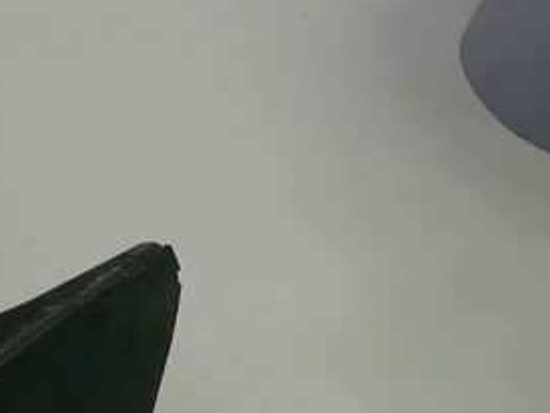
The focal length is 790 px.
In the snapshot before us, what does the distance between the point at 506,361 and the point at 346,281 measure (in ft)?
0.398

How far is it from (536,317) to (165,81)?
31.3 centimetres

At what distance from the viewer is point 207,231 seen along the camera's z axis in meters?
0.507

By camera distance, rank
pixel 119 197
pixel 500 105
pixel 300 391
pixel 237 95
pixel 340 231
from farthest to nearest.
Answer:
pixel 500 105, pixel 237 95, pixel 340 231, pixel 119 197, pixel 300 391

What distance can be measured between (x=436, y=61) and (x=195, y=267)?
0.321 m

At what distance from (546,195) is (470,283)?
0.135 m

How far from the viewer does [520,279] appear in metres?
0.563

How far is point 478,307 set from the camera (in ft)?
1.757

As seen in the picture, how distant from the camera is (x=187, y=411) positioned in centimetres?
43.6

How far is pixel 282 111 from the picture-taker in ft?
1.939

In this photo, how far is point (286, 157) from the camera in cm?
56.5

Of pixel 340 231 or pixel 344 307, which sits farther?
pixel 340 231

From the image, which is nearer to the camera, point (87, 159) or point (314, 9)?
point (87, 159)

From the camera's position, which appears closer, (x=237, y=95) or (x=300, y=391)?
(x=300, y=391)

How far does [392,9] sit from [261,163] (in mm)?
249

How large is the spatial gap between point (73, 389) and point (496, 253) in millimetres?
495

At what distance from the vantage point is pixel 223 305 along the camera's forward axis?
0.479m

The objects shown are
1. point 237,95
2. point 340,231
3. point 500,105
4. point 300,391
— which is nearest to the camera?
point 300,391

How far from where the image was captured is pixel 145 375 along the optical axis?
142mm

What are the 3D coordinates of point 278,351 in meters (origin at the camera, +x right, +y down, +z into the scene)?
(0.003, 0.085, 0.472)

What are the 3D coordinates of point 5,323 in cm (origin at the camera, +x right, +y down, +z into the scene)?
(-3.4, 1.5, 11.1)

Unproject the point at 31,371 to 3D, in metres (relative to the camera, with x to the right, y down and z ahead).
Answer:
(-0.029, 0.020, 0.104)

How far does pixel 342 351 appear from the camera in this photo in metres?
0.484
